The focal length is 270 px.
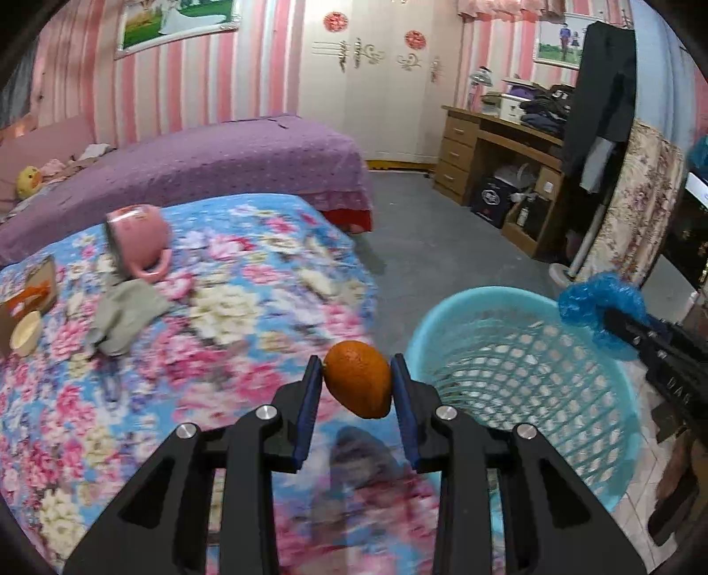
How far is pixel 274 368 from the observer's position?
17.2cm

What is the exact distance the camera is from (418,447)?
64mm

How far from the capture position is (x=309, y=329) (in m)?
0.197

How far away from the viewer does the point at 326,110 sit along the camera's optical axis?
1920 mm

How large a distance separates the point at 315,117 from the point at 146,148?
53.79 inches

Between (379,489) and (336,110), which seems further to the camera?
(336,110)

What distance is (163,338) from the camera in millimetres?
179

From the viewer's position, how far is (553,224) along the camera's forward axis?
1259 mm

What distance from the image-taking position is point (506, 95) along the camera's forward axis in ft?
4.743

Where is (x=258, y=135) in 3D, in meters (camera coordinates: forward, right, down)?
(1.023, -0.432, -0.695)

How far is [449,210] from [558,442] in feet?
5.856

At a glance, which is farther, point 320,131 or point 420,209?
point 420,209

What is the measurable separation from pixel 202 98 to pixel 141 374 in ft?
9.520

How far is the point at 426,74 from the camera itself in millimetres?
1925

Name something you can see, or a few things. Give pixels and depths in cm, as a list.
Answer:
- orange fruit peel [359,380]: 10.6 cm
- flowered bedspread [221,309]: 20.4 cm

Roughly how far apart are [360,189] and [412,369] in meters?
0.921

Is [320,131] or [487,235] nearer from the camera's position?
[320,131]

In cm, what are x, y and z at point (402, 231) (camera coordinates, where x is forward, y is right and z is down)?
(146.0, 26.4, -32.6)
